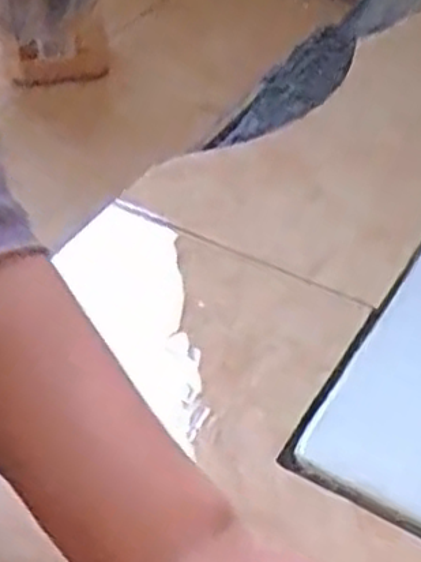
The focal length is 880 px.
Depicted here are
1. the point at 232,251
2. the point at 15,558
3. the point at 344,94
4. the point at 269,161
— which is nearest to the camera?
the point at 15,558

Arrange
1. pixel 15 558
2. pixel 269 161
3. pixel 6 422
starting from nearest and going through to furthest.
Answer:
1. pixel 6 422
2. pixel 15 558
3. pixel 269 161

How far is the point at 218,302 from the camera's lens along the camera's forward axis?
0.501 metres

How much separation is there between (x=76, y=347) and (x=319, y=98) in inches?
16.07

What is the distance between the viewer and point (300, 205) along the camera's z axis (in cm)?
57.2

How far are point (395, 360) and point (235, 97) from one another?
1.910 ft

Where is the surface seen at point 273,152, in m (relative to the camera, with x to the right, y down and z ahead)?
(0.043, -0.088, 0.601)

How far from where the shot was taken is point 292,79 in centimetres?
67.6

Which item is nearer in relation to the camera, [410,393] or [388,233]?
[410,393]

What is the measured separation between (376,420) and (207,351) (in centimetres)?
9.5

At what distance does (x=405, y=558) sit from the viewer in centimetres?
38.7

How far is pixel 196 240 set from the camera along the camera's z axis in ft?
1.744

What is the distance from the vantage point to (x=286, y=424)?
1.434 ft

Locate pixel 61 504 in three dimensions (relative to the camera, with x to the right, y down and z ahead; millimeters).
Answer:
(-49, 74, 300)

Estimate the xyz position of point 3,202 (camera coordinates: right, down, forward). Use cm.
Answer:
(-7.7, -2.9, 33.0)

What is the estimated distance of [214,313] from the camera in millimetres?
494

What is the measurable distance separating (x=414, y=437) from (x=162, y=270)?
173 mm

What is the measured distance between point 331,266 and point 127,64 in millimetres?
549

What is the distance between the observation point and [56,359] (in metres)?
0.316

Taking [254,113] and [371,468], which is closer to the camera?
[371,468]

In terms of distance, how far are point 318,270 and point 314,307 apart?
3.4cm

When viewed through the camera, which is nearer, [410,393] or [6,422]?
[6,422]

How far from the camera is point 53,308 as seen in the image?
12.72 inches
